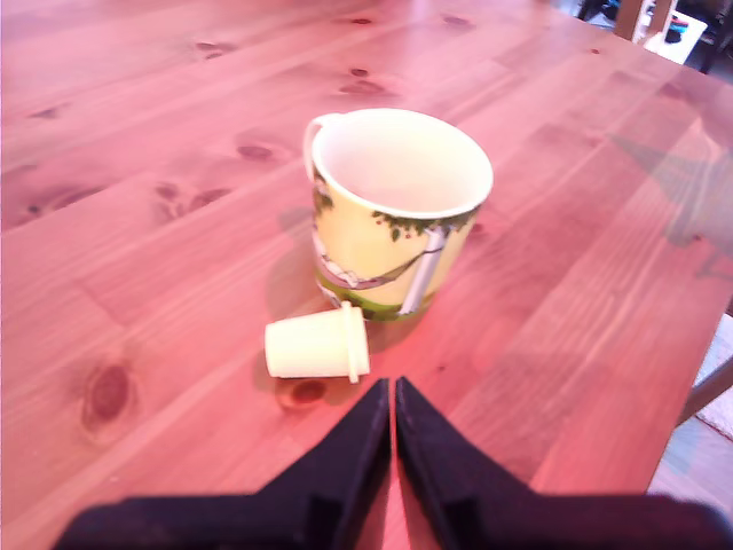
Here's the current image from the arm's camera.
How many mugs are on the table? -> Just one
Distance, the yellow-green cartoon coffee cup seen at 395,219 to the spot at 38,141 in centimeters? Answer in a sentence. -> The 3D distance between the yellow-green cartoon coffee cup seen at 395,219 and the spot at 38,141 comes to 25.3cm.
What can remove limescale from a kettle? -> Vinegar or citric acid
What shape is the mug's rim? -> The mug's rim is round.
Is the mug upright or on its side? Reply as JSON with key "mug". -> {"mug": "upright"}
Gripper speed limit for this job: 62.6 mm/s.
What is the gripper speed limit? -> The gripper speed limit is 62.6 mm/s.
At what distance from the camera does the reddish-brown table seen at 138,228 appear in centimeters? Use a full sentence. -> The distance between the camera and the reddish-brown table seen at 138,228 comes out to 28.9cm.
In this picture, how far from the camera is the cream-white coffee capsule seen at 318,344 in centimeters? Answer in a sentence. -> The cream-white coffee capsule seen at 318,344 sits 22.6cm from the camera.
How far would I have to move to get from the reddish-brown table seen at 138,228 to the spot at 49,193 in a straight line in centimeters? Answer in a sentence. -> From the reddish-brown table seen at 138,228 to the spot at 49,193 it is 5.8cm.
